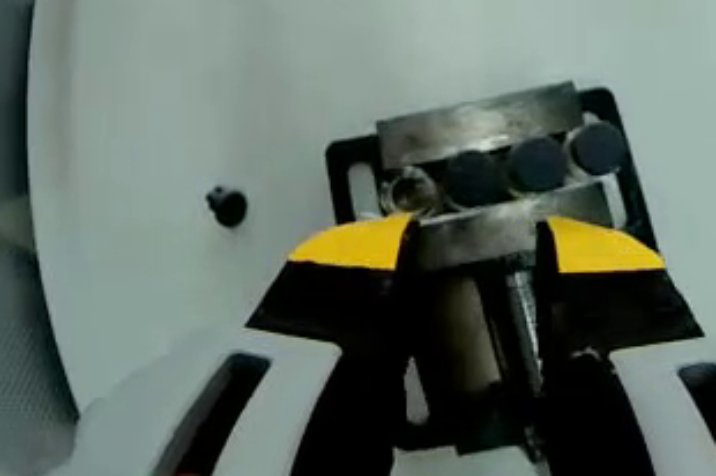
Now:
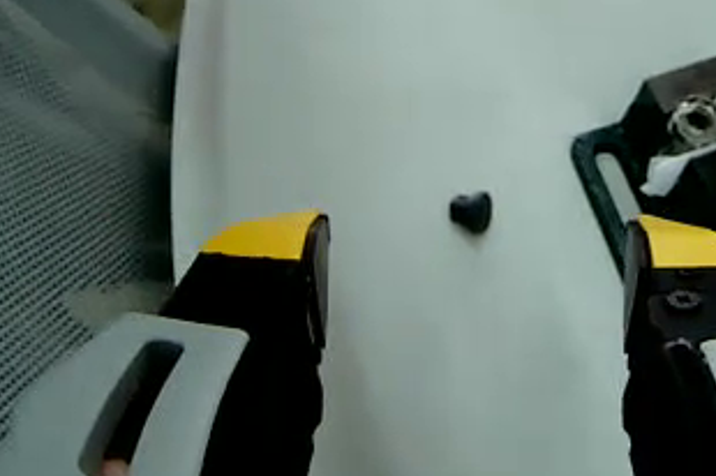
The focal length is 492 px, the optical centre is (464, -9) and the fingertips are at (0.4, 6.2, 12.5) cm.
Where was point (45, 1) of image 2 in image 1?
out of view
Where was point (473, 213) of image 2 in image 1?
[224, 209]
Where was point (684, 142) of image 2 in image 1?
[397, 207]
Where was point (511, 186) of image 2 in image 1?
[267, 185]
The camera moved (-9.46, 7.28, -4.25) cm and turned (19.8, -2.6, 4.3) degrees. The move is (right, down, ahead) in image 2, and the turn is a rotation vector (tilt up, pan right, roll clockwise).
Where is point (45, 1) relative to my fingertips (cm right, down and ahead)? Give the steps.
Same point in image 1: out of view, so can't triangulate
Depth by eye ~ 19.4 cm
Right of the camera ~ -22.7 cm
Down from the camera ~ 0.5 cm
From the fingertips = (right, down, depth) - fingertips = (-22.7, 0.5, 19.4) - (0.4, 6.2, 12.5) = (-23.1, -5.7, 6.9) cm
If I closed now, would that point be between the fingertips? no
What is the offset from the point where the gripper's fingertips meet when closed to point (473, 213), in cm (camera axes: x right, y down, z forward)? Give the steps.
Same point in image 1: (224, 209)
Lens distortion: too large to triangulate
Depth by eye ~ 18.8 cm
Right of the camera ~ 0.4 cm
Down from the camera ~ 9.1 cm
From the fingertips = (right, down, depth) - fingertips = (0.4, 9.1, 18.8) - (0.4, 6.2, 12.5) = (0.0, 2.9, 6.3) cm
If I closed now, would that point be between the fingertips? no
